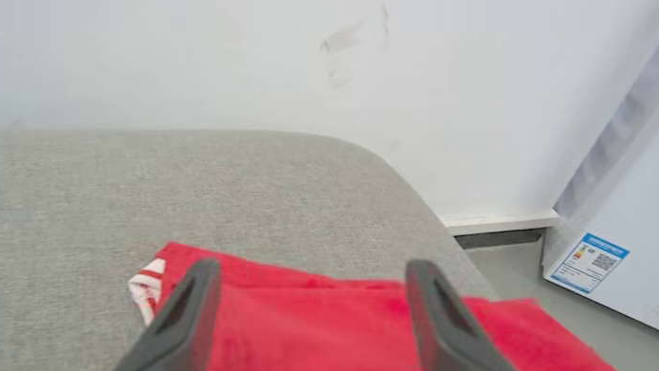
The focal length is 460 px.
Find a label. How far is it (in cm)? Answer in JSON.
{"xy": [595, 254], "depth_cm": 79.3}
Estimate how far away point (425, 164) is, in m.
0.698
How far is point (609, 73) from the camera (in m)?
0.683
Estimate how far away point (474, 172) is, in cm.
74.1
